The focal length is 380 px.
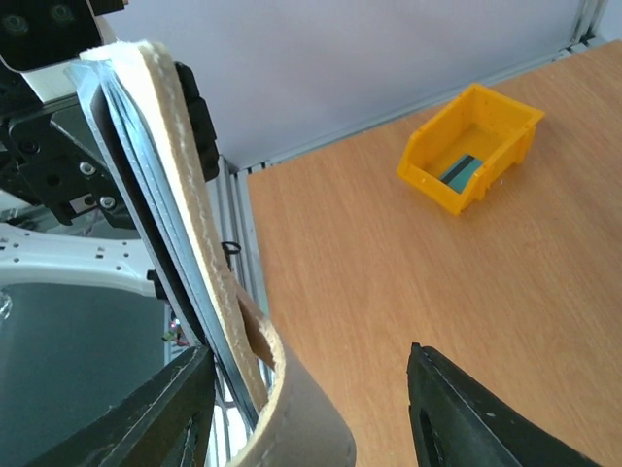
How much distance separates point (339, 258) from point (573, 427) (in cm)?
33.9

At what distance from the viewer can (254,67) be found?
0.631 metres

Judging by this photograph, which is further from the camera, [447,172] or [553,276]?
[447,172]

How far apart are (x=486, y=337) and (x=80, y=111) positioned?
18.76 inches

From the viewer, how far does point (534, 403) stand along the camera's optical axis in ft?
1.379

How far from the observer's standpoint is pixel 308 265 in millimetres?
590

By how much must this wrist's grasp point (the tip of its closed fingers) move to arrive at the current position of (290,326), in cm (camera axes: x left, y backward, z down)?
(2.7, -45.1, 10.3)

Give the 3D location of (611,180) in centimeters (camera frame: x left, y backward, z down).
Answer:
(-42.3, -52.7, -7.0)

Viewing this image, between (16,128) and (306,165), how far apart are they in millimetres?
546

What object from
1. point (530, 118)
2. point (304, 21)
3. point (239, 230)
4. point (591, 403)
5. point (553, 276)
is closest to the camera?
point (591, 403)

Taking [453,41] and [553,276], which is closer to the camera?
[553,276]

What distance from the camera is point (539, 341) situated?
1.478 feet

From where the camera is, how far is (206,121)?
223mm

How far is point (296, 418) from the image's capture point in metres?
0.086

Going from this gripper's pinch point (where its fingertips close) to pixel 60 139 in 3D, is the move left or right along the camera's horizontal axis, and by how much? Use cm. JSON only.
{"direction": "left", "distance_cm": 11.9}

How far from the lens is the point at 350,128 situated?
2.489ft

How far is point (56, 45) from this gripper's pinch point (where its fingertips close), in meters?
0.173

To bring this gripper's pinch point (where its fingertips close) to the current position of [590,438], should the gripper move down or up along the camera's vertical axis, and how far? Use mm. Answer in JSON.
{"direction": "down", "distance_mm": 181}

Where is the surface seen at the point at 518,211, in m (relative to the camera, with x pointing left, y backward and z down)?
(-0.300, -0.541, -0.027)

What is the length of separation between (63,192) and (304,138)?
1.977ft

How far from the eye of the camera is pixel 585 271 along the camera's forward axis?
47.6 cm

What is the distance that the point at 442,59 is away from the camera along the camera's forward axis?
69.4 cm

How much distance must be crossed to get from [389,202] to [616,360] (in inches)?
13.46

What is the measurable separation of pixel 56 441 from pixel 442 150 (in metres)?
0.734

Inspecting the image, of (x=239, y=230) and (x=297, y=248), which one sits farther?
(x=239, y=230)

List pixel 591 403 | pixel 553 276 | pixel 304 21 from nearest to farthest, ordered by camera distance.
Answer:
pixel 591 403 < pixel 553 276 < pixel 304 21

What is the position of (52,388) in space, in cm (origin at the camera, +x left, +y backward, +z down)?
(40.3, -59.7, 24.9)
